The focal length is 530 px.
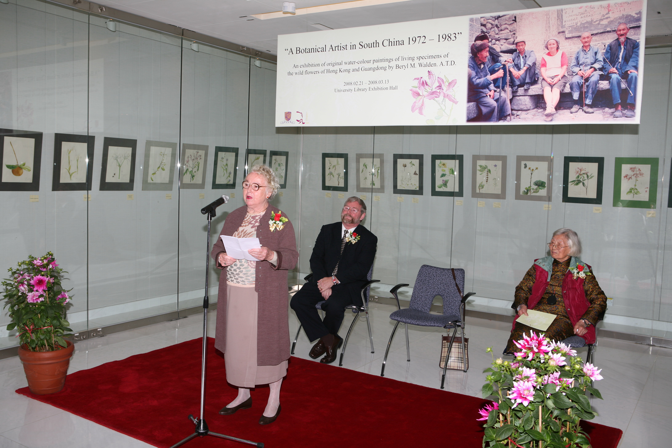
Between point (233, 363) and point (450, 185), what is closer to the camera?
point (233, 363)

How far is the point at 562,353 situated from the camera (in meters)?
2.31

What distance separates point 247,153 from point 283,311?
14.2ft

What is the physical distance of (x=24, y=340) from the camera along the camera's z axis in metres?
4.02

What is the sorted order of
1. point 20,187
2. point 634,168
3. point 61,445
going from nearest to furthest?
1. point 61,445
2. point 20,187
3. point 634,168

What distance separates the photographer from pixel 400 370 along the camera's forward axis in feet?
16.1

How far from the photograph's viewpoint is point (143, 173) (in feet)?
20.1

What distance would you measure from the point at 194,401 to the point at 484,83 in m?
3.58

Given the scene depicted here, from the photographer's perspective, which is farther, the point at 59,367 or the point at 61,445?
the point at 59,367

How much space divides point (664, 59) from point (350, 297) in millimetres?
4358

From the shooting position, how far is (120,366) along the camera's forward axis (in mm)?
4742

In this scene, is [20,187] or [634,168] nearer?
[20,187]

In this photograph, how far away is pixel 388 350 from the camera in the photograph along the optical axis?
4.71 meters

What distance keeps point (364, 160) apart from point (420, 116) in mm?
2780

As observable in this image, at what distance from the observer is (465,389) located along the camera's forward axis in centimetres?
448

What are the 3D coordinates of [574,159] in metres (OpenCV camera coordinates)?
(2.87, -0.78, 6.41)

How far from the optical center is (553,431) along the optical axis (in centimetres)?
216

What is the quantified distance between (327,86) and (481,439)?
3510 millimetres

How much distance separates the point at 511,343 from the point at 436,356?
1.13 m

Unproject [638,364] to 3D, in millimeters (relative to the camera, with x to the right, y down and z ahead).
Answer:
(3033, 1406, 5336)

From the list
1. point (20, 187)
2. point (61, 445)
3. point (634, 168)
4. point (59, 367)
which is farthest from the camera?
point (634, 168)

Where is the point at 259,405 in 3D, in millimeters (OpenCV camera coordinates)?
(-576, 1365, 3998)

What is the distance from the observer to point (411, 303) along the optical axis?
5250 millimetres
